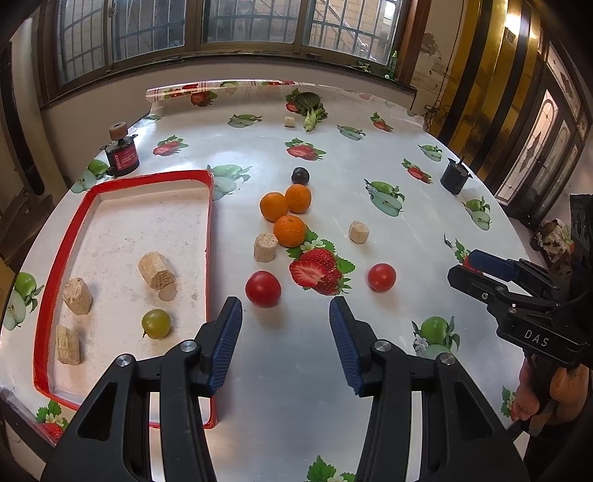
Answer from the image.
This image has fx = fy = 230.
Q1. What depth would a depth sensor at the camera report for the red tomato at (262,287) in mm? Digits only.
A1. 197

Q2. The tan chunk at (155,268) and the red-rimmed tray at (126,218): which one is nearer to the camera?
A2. tan chunk

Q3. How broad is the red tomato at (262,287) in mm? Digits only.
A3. 33

